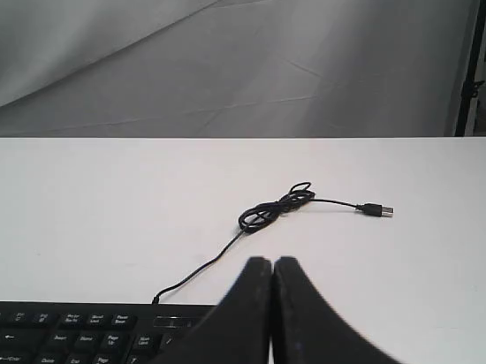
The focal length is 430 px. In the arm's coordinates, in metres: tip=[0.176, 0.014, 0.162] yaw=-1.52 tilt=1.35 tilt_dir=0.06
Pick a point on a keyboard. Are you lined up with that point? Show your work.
Keyboard: at (49, 352)
Where the gripper would land if it went straight down: below the picture
Gap right in the picture ~ -0.160 m
Gap up in the picture ~ 0.118 m
Picture right, in the arm's axes = (cos(yaw), sin(yaw)) = (cos(-1.52), sin(-1.52)) = (0.051, -0.999)
Picture up, in the arm's axes = (-sin(yaw), cos(yaw)) = (0.999, 0.051)
Move = gap right * picture right + gap up * picture up = -0.160 * (0.051, -0.999) + 0.118 * (0.999, 0.051) = (0.110, 0.166) m
Target = tip + move = (0.176, 0.014) + (0.110, 0.166) = (0.286, 0.180) m
Distance to move = sqrt(0.110**2 + 0.166**2) = 0.199 m
Lined up (within 0.02 m)? 0.199 >= 0.02, so no
